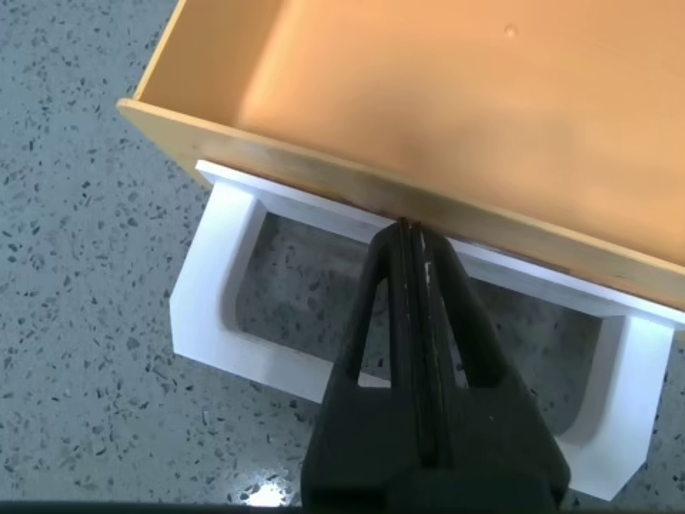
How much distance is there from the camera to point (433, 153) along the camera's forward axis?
6.42 inches

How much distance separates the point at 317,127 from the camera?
0.546ft

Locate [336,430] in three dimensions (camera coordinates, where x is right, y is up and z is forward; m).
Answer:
(-0.001, -0.028, 0.075)

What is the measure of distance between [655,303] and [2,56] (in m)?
0.269

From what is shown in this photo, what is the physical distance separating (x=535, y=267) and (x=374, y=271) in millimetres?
51

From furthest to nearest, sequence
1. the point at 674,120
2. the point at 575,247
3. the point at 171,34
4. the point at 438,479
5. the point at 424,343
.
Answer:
the point at 674,120 → the point at 171,34 → the point at 575,247 → the point at 424,343 → the point at 438,479

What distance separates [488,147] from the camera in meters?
0.164

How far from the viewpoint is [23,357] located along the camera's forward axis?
7.12 inches

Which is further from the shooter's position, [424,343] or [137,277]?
[137,277]

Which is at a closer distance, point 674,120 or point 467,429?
point 467,429

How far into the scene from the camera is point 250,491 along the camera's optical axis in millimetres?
166

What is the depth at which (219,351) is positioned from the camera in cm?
14.2

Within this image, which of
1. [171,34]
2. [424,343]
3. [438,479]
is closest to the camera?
[438,479]

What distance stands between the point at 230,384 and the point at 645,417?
0.453 feet

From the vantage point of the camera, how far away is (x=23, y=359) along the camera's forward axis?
0.181 meters

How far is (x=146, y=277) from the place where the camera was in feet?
0.606

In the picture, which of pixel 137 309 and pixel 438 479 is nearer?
pixel 438 479

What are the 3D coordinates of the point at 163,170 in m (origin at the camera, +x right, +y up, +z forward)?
(-0.073, 0.035, 0.194)

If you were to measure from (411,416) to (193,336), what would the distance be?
0.087 m

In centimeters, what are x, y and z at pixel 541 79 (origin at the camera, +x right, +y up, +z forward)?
(7.6, 6.8, 17.2)

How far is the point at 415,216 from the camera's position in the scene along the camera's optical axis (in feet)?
0.416

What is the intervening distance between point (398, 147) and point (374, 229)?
41 mm

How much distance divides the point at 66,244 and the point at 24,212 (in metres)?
0.023
